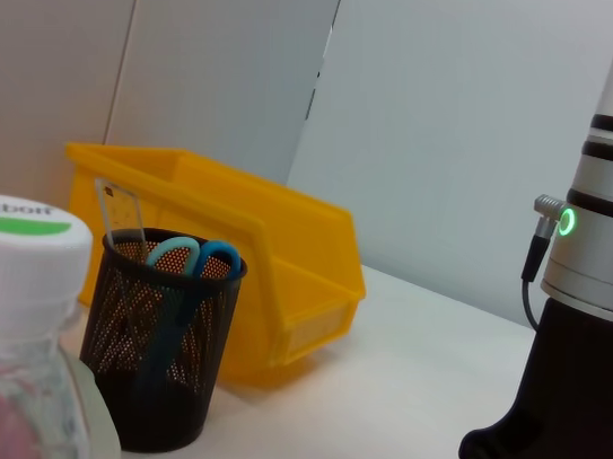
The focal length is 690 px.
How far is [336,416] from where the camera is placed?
484 mm

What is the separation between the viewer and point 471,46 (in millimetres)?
865

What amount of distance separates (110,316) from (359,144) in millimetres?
618

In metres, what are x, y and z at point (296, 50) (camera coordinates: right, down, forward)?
(-0.013, -0.225, 0.859)

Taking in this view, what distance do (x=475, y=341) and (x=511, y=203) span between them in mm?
217

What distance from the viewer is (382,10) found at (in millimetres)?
901

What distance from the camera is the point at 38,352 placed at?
5.19 inches

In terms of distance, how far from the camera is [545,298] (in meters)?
0.865

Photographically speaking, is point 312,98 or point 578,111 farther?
point 312,98

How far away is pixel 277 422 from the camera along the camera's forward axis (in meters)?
0.454

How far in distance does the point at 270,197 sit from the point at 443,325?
277 mm

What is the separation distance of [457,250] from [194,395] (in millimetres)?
574

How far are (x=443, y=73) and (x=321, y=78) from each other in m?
0.167

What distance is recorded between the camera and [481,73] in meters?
0.865

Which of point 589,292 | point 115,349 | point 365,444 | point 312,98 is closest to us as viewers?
point 589,292

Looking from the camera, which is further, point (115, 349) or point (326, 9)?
point (326, 9)

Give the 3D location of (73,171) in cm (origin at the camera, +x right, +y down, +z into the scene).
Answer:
(-19.1, -4.8, 56.8)

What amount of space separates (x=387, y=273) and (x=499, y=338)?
0.701 ft

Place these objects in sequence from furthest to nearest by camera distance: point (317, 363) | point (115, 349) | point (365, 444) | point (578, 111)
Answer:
point (578, 111) → point (317, 363) → point (365, 444) → point (115, 349)

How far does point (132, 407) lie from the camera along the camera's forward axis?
14.78 inches

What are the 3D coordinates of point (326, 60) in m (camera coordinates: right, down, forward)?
(0.028, -0.232, 0.938)

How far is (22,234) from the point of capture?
0.122 metres

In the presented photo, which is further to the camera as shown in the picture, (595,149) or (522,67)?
(522,67)
